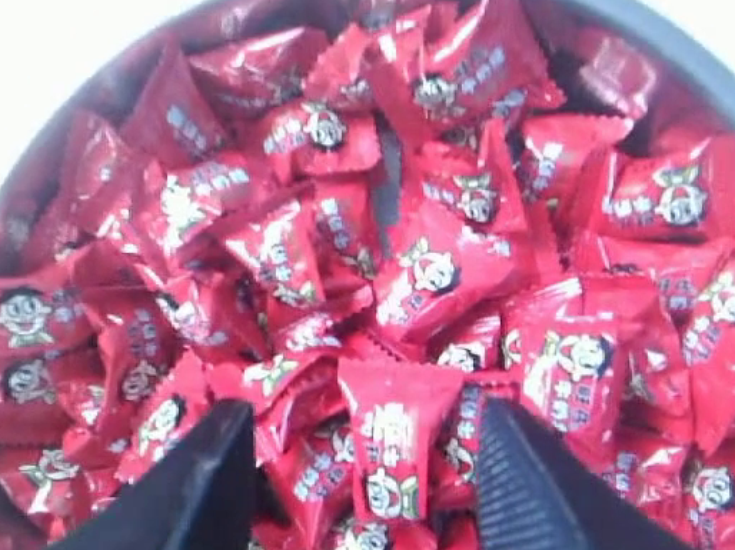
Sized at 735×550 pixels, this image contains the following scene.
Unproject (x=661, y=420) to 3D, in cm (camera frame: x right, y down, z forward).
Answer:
(7.5, 3.7, 18.2)

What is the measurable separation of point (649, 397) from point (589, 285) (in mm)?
32

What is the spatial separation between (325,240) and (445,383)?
5.0cm

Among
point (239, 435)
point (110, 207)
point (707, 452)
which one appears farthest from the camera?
point (110, 207)

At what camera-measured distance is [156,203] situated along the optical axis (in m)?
0.184

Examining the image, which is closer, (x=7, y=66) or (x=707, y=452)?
(x=707, y=452)

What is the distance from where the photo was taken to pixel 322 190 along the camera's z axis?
19.7 cm

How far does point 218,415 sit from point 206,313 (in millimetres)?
77

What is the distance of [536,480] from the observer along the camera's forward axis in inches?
3.52

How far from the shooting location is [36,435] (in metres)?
0.200

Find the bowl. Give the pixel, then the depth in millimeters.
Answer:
(698, 67), 166 millimeters

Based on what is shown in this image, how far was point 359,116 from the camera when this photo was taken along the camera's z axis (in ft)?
0.650

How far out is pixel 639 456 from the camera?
18.3 centimetres

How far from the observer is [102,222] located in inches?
7.68

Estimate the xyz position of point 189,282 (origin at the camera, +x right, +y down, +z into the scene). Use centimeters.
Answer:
(-4.7, 0.2, 18.5)

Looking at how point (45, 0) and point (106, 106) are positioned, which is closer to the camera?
point (106, 106)

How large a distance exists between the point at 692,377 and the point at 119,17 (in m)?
0.172

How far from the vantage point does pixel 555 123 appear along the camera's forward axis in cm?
19.1
